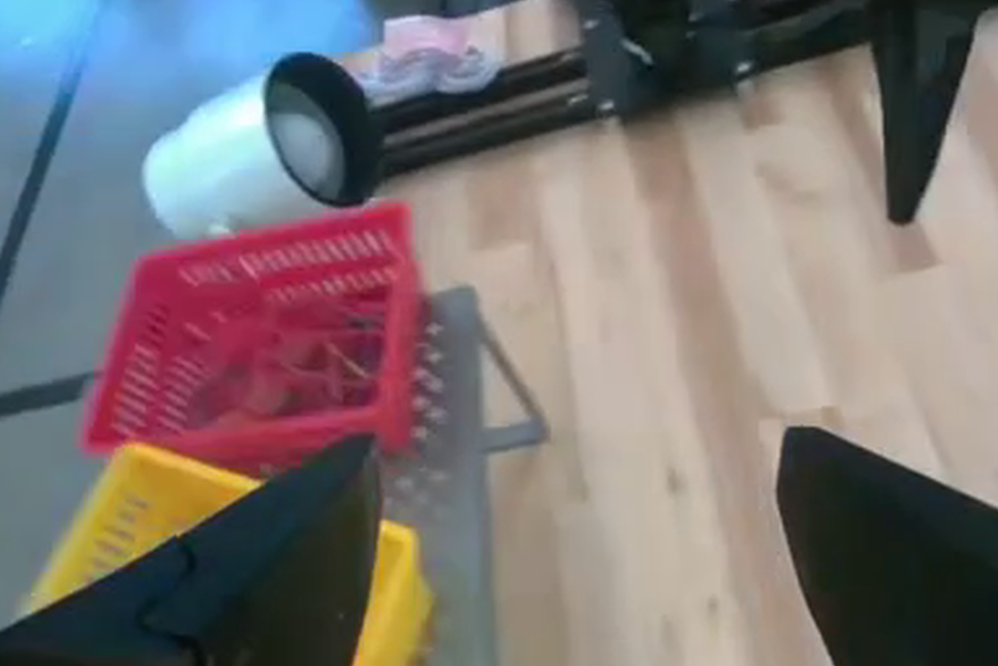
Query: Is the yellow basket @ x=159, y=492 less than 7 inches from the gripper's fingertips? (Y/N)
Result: N
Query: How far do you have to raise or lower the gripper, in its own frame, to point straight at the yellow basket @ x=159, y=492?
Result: 5.5 inches down
